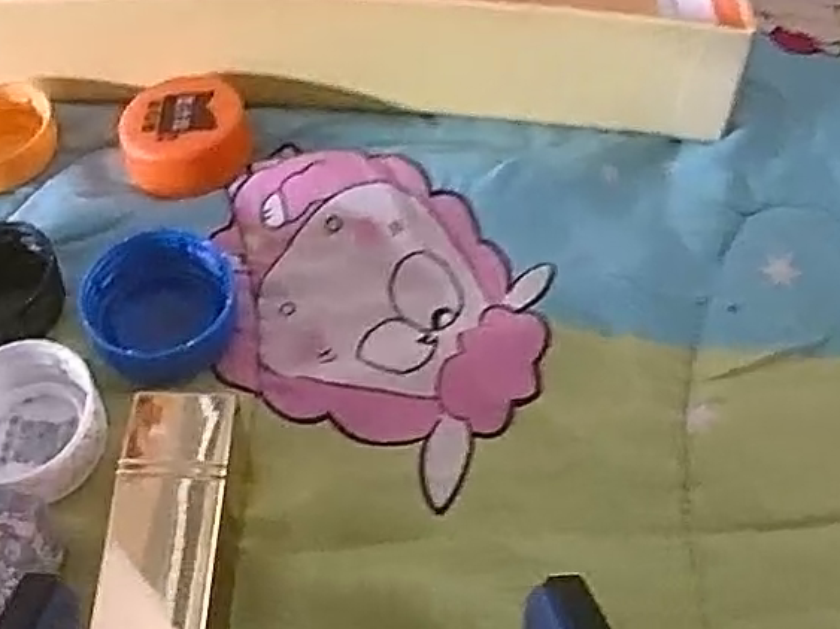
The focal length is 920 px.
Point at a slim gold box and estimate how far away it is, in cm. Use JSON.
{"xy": [157, 626], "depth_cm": 13.4}
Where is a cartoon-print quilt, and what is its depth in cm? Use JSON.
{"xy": [819, 385], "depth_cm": 16.7}
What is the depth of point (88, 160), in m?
0.22
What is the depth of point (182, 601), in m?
0.14
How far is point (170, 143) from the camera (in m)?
0.20
